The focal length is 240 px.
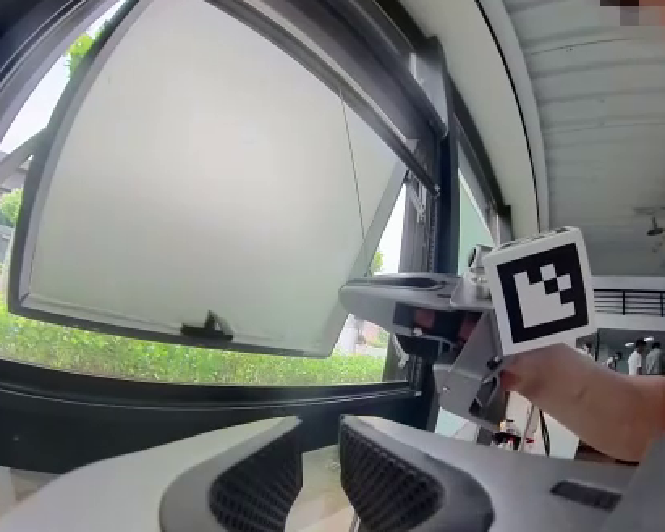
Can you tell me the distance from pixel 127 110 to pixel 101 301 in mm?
364

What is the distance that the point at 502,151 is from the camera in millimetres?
1538

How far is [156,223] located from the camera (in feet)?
1.34

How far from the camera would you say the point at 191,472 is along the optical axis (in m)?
0.05

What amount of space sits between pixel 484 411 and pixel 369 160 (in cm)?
70.4

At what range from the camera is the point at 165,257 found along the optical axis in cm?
43.1

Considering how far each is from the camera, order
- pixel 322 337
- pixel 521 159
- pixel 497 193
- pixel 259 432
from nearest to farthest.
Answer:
1. pixel 259 432
2. pixel 322 337
3. pixel 521 159
4. pixel 497 193

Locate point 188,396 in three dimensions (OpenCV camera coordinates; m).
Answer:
(-0.147, 0.130, 0.201)

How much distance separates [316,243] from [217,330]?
1.109 feet

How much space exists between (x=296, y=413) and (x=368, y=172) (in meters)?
0.67

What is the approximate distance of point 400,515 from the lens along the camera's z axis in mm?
54

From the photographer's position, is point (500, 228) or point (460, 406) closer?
point (460, 406)

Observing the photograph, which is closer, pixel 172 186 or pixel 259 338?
pixel 172 186

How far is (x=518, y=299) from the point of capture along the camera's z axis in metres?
0.12

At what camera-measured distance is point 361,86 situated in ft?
2.02

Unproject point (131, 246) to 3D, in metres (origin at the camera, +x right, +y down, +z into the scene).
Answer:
(-0.380, -0.049, 0.386)

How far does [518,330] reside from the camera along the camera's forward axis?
0.411 feet

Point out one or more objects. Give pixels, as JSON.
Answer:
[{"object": "panelled ceiling", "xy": [620, 109]}]
